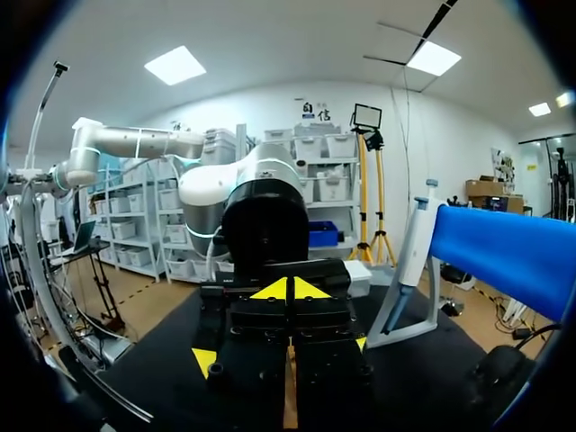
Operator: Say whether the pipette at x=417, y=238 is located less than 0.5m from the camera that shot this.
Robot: Yes
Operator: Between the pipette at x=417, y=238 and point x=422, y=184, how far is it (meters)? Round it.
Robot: 2.6
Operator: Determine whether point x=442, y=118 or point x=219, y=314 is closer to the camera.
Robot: point x=219, y=314
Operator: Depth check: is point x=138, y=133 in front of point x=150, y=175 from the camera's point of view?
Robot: Yes
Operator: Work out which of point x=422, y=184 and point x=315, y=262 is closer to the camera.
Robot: point x=315, y=262
